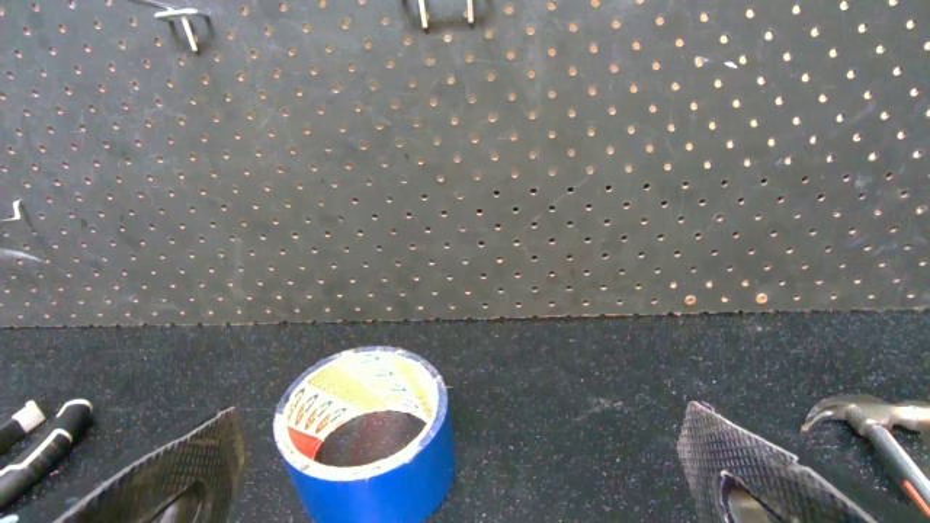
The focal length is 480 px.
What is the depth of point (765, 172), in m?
0.31
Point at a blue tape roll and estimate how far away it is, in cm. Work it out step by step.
Position in the image: (385, 491)
Edge pixels: (275, 436), (451, 433)
Apparent size = √((451 − 275)² + (436 − 433)²) = 176 px
Real size ≈ 8.7 cm
Distance = focal length × real size / apparent size = 480 × 8.7 / 176 = 23.7 cm
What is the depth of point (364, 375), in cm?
27.6
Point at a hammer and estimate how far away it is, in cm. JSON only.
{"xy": [860, 408], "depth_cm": 25.8}
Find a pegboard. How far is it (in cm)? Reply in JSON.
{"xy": [592, 157], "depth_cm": 31.6}
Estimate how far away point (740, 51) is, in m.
0.28
